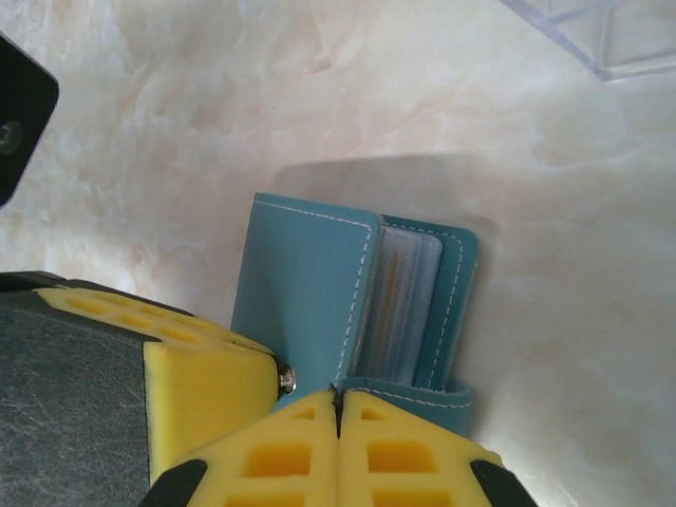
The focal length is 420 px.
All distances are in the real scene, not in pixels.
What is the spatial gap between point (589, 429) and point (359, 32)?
13.9 cm

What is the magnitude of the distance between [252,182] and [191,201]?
0.141 ft

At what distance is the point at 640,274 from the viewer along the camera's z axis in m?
0.094

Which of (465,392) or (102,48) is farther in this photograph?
(102,48)

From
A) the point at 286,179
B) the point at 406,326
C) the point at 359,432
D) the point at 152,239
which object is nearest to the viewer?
the point at 359,432

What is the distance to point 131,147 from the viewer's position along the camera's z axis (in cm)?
23.6

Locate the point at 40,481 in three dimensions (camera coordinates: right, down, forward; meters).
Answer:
(-0.063, 0.047, 0.087)

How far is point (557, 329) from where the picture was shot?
4.06 inches

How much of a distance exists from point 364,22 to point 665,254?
115 millimetres

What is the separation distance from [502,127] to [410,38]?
0.147 feet

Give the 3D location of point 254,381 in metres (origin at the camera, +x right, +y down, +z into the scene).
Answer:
(-0.023, 0.033, 0.111)

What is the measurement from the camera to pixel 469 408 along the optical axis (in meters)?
0.108

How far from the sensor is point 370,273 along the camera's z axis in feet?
0.328

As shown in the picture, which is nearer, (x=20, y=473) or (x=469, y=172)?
(x=20, y=473)

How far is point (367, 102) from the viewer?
14.1cm

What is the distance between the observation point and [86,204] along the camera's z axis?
0.878ft

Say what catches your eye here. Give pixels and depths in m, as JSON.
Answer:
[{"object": "cards", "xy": [406, 301], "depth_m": 0.114}, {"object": "little snap", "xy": [284, 378], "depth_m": 0.118}]

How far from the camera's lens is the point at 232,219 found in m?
0.179
